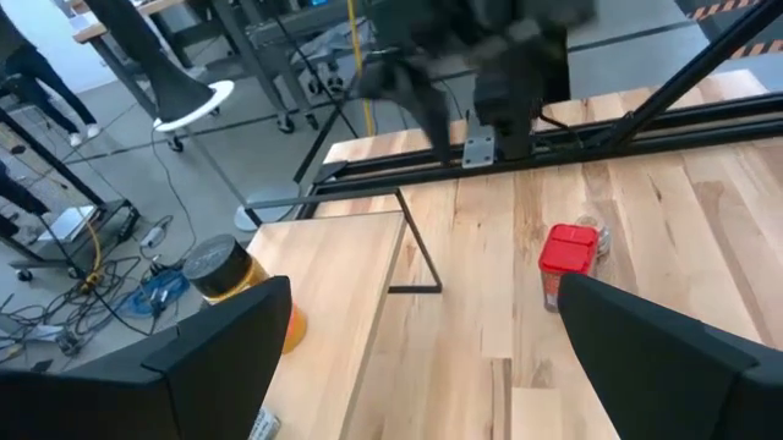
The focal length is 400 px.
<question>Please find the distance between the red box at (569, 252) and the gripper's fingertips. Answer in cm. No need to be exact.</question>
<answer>34cm</answer>
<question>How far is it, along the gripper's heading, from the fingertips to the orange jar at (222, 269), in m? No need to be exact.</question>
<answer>0.15m</answer>
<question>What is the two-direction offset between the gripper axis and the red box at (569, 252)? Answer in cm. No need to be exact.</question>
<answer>17cm to the right / 11cm down</answer>
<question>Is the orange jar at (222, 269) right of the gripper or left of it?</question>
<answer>left</answer>
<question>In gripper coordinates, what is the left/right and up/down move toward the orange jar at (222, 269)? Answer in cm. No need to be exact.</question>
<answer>13cm to the left / 7cm down</answer>
